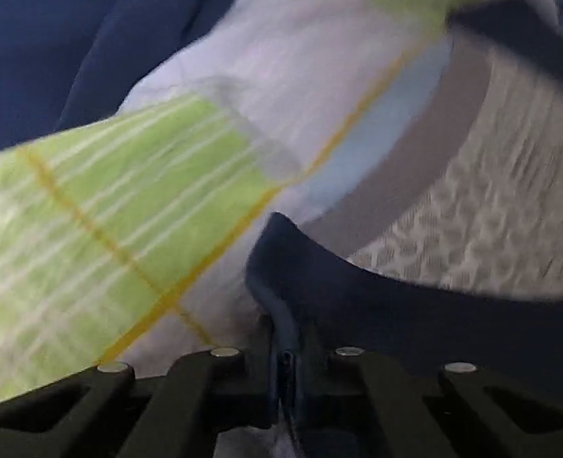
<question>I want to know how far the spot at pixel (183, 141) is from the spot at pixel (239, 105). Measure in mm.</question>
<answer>31mm.</answer>
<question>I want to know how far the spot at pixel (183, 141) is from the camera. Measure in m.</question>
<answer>0.191m.</answer>
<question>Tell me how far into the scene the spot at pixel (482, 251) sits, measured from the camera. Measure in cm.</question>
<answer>18.5cm.</answer>
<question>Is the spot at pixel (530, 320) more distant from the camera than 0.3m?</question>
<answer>No.</answer>
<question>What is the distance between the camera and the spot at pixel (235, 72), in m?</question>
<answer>0.216m.</answer>
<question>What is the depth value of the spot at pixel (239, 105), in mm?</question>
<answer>207mm.</answer>
